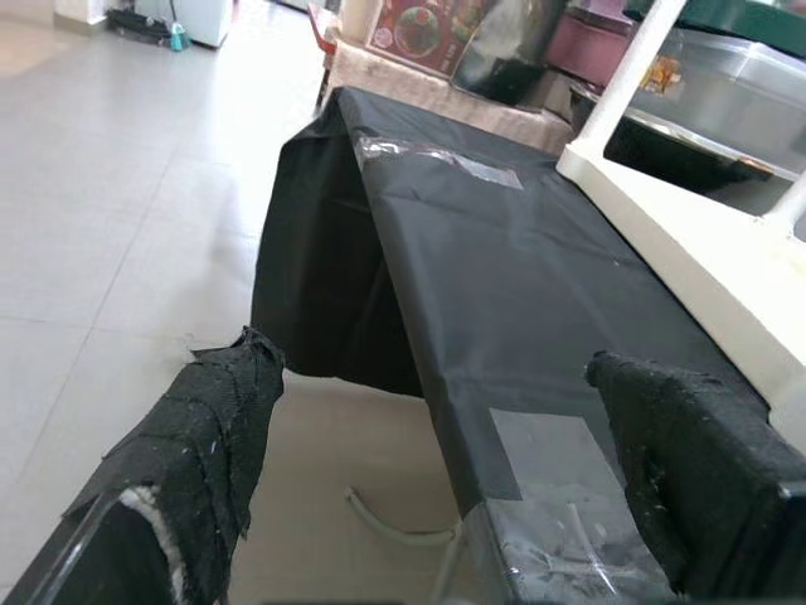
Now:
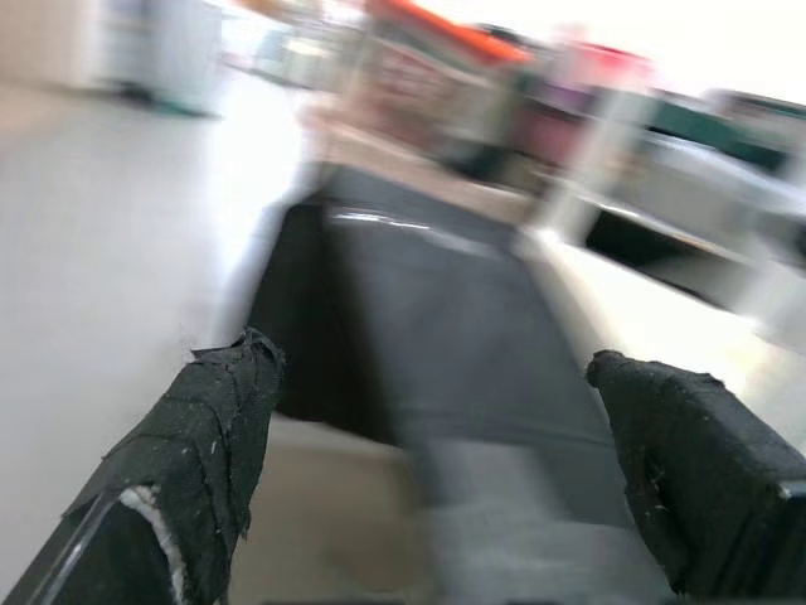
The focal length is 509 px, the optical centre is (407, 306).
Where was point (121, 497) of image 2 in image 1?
on the gripper
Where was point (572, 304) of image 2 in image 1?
[620, 238]
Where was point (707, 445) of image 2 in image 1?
on the gripper
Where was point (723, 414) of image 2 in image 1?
on the gripper
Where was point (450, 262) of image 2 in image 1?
[483, 194]
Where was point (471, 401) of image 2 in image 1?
[513, 356]
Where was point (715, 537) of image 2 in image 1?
on the gripper
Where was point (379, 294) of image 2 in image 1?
[403, 232]
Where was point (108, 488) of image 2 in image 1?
on the gripper
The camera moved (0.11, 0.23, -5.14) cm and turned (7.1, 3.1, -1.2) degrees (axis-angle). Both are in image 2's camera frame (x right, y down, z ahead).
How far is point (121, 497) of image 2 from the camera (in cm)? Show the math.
In image 1: it moves with the camera, so can't triangulate
Depth by eye ≈ 5.6 cm
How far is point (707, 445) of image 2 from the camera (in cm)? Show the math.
In image 1: it moves with the camera, so can't triangulate
Depth by eye ≈ 7.1 cm
